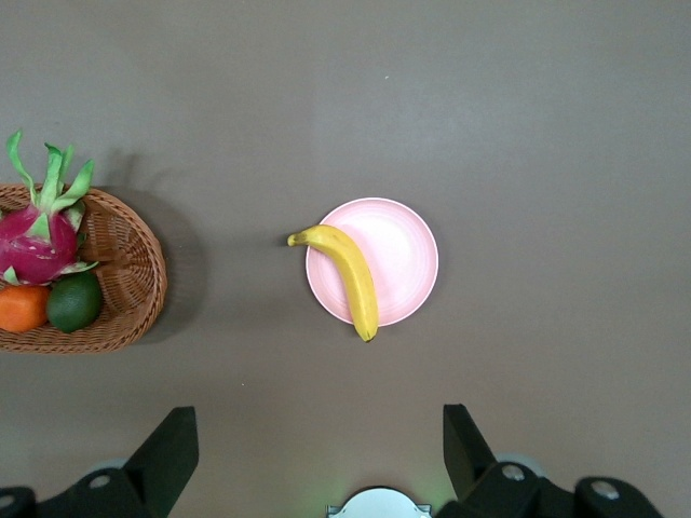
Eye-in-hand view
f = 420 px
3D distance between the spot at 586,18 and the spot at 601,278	37.7 cm
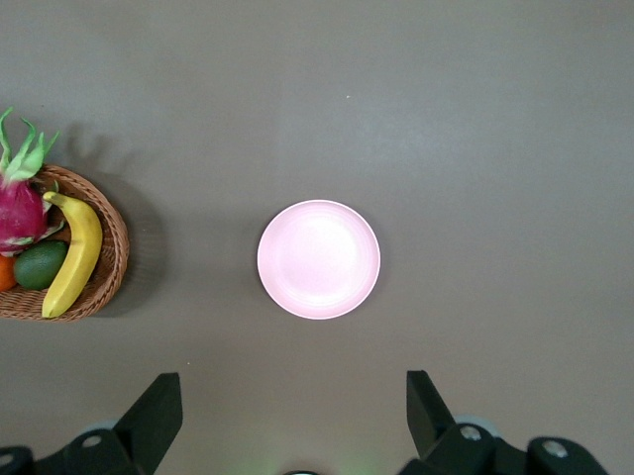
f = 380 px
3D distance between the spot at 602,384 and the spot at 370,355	41.0 cm
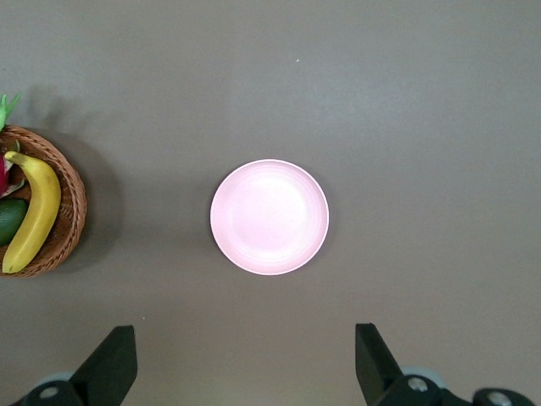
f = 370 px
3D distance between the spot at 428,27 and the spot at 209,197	45.1 cm
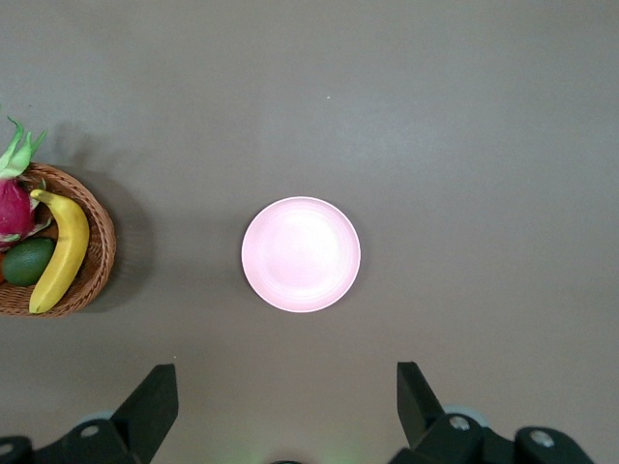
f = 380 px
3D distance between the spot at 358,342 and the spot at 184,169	42.6 cm
